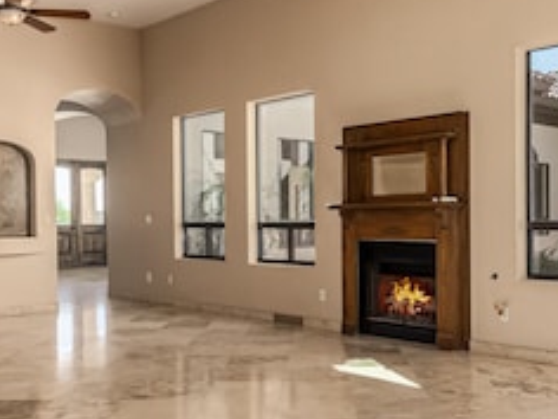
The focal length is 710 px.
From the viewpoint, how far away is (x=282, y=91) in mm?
8415

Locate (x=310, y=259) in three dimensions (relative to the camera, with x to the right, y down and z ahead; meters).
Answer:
(0.39, 0.59, 8.32)

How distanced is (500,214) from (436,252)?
0.76m

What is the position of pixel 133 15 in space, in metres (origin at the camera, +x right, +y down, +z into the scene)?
(-2.02, -2.72, 9.93)

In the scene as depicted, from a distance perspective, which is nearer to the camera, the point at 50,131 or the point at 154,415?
the point at 154,415

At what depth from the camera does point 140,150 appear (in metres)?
10.7

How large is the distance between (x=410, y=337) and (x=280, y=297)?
1962 mm

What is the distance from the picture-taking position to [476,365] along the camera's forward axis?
5900 millimetres

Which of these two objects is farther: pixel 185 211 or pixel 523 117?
pixel 185 211

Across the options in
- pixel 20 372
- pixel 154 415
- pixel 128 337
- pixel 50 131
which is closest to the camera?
pixel 154 415

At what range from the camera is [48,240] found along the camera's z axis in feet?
31.9

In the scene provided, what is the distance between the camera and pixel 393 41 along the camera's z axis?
7.15 metres

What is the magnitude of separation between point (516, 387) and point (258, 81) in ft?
16.4

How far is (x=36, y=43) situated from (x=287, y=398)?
6.72m

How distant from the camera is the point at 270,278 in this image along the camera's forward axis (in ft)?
28.3

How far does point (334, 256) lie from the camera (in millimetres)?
7859

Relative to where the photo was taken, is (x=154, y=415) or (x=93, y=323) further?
(x=93, y=323)

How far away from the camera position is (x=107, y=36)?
10.3 meters

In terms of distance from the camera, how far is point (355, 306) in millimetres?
7535

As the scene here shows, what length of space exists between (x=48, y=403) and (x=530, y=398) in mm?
3337

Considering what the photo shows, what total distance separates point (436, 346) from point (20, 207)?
5876mm

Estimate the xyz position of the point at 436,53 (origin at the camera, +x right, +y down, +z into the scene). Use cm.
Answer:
(152, -150, 674)

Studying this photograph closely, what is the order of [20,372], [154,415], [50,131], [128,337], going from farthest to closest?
[50,131]
[128,337]
[20,372]
[154,415]
